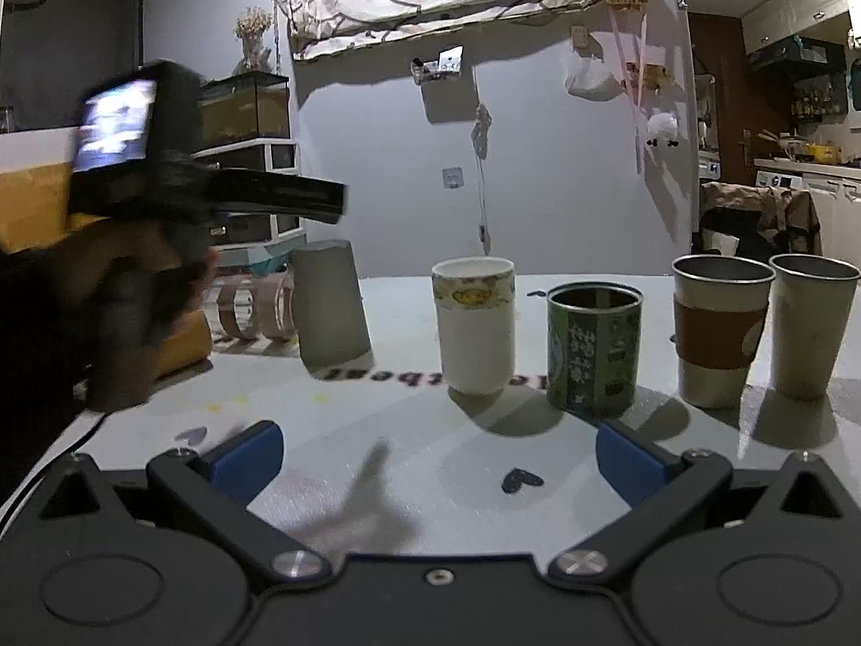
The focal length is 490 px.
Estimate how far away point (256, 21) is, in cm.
116.0
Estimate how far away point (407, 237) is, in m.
1.375
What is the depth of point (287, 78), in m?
1.298
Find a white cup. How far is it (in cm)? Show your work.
Location: (474, 291)
Endpoints: (438, 326), (514, 326)
Apparent span = 514 - 438 = 76 px
Real span ≈ 5.8 cm
Depth = focal length × real span / apparent span = 490 × 5.8 / 76 = 37.4 cm
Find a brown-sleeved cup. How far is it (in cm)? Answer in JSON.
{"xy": [721, 300], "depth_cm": 28.8}
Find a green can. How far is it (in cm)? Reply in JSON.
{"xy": [594, 318], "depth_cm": 31.4}
